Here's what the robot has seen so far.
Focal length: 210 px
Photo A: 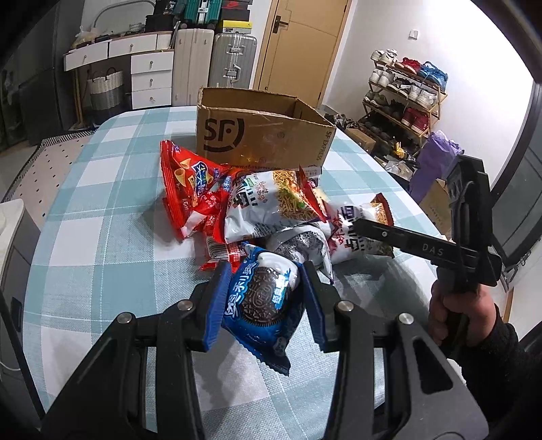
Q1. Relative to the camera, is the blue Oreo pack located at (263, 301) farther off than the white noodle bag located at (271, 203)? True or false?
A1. false

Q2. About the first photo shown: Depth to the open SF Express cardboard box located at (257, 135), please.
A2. 31.6 centimeters

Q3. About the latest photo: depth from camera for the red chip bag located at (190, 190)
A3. 22.7 centimeters

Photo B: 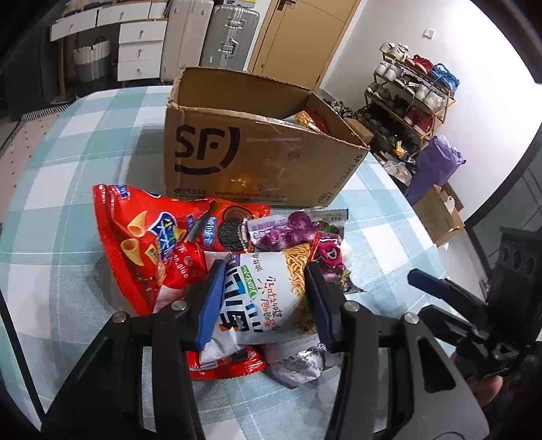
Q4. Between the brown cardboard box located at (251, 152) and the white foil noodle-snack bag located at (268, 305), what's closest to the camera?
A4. the white foil noodle-snack bag

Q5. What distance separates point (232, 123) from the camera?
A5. 14.9 centimeters

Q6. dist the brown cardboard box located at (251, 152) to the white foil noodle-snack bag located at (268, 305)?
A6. 12.5 centimeters

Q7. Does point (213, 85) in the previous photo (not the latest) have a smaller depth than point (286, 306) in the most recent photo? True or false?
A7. false

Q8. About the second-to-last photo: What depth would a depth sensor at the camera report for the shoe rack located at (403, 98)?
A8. 141.8 centimeters

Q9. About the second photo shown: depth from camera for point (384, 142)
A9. 163.8 centimeters

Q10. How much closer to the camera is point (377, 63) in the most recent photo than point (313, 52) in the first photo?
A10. 48.2 centimeters

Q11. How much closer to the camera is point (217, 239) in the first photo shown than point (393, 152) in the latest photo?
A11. 106.0 centimeters

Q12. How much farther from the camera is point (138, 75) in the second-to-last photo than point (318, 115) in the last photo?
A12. 104.0 centimeters

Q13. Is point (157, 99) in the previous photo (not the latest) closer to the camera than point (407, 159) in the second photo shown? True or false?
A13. false

